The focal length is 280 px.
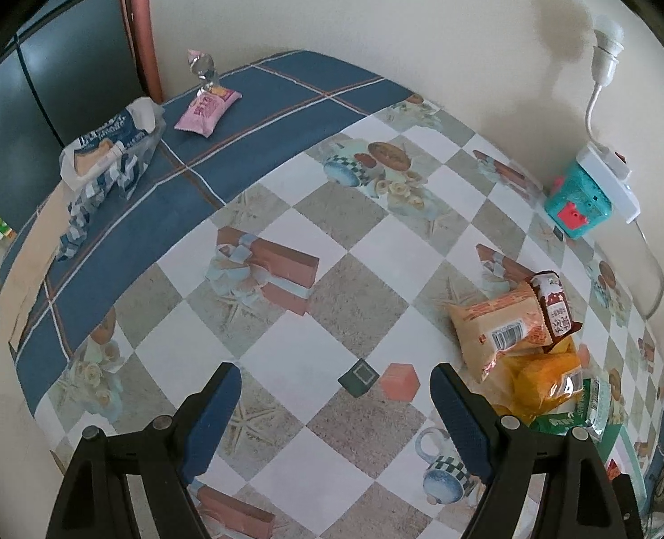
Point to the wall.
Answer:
(379,25)

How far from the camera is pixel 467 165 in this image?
1.010 feet

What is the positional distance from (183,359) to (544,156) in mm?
509

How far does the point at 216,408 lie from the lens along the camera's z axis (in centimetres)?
8.0

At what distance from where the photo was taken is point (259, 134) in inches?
11.38

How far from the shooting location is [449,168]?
29.8 centimetres

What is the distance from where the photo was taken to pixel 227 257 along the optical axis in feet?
0.704

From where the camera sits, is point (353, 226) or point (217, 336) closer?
point (217, 336)

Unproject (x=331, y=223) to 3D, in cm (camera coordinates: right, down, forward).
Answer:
(0.0, -4.1, 24.0)

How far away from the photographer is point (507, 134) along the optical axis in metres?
0.325

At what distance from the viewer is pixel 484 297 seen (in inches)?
8.84

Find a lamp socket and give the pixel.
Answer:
(604,65)

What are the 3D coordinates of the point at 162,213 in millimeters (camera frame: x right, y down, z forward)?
(-164, -58, 228)

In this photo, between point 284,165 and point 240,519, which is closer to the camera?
point 240,519

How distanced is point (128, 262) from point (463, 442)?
27.3cm

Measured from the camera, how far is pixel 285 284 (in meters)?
0.210

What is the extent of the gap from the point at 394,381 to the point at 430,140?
0.299 metres

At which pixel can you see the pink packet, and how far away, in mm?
(207,110), 266 mm

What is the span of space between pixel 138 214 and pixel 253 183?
0.409ft

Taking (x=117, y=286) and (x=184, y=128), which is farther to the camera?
(x=184, y=128)
